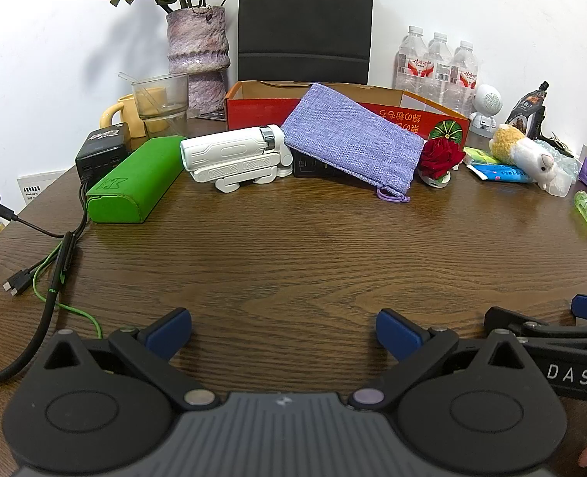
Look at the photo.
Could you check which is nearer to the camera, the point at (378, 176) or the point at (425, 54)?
point at (378, 176)
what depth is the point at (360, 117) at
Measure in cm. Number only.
29.1
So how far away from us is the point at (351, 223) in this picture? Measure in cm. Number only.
23.3
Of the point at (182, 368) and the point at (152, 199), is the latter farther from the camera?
Yes.
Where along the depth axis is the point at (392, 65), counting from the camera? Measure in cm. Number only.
55.9
